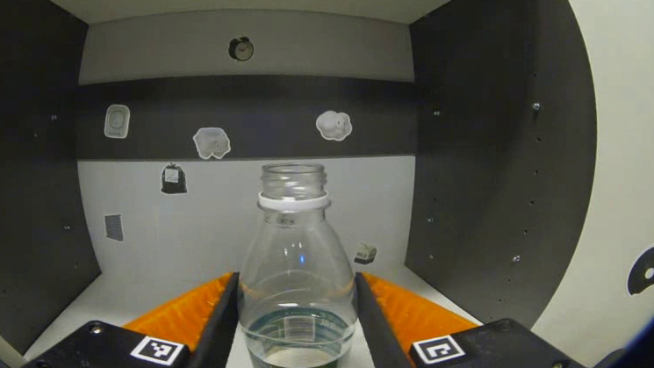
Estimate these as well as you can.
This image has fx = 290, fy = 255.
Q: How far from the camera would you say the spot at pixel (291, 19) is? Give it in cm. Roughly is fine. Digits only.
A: 30
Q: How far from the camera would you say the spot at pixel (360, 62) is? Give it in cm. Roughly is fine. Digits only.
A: 34
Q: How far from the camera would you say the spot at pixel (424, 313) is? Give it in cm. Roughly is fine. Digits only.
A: 11
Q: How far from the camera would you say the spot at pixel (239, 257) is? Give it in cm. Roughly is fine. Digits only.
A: 35
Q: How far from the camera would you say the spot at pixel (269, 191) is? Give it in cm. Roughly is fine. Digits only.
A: 13
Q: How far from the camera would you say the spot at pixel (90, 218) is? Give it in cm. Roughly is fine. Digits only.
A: 30
